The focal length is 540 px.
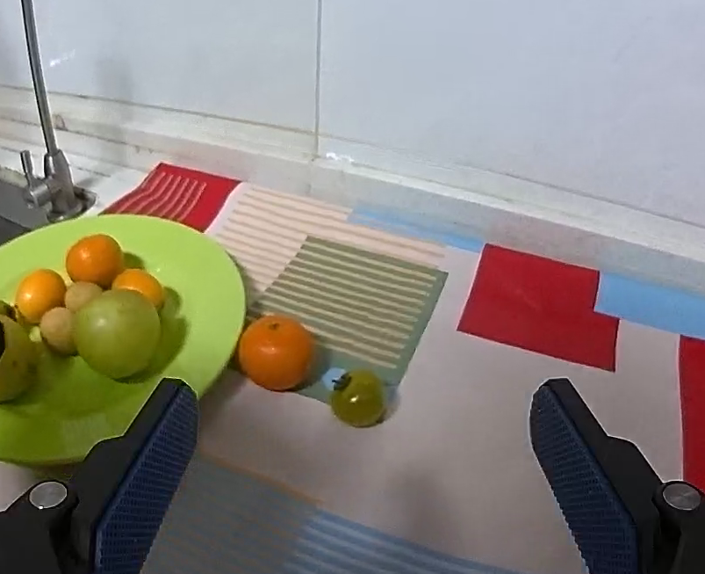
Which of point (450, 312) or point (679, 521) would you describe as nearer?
point (679, 521)

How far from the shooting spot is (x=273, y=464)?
0.256m

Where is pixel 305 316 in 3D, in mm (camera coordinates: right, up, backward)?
(-29, -18, -340)

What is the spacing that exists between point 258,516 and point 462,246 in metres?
0.238

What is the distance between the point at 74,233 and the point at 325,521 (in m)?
0.281

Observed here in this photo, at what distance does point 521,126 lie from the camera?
0.350m

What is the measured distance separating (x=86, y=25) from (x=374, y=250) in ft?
1.184

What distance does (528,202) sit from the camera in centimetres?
37.5

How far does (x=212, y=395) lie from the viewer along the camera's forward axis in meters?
0.286

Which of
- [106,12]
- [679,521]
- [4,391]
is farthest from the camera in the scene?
[106,12]

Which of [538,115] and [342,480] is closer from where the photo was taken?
[342,480]

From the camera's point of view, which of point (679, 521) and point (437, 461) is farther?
point (437, 461)

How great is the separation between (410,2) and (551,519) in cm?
32.3

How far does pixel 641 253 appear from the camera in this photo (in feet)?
1.142

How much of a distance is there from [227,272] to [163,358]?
0.074 m

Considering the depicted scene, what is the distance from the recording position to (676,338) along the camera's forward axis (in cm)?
32.2

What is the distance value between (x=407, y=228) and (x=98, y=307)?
22.9 centimetres

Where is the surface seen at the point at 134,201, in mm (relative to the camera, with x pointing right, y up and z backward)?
(-180, 68, -418)

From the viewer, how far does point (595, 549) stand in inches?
3.13

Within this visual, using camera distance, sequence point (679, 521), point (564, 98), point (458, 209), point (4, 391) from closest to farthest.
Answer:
point (679, 521)
point (4, 391)
point (564, 98)
point (458, 209)

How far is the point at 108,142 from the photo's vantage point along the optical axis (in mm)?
492

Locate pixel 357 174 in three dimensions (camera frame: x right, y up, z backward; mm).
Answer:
(4, 86, -408)

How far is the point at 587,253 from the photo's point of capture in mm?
365
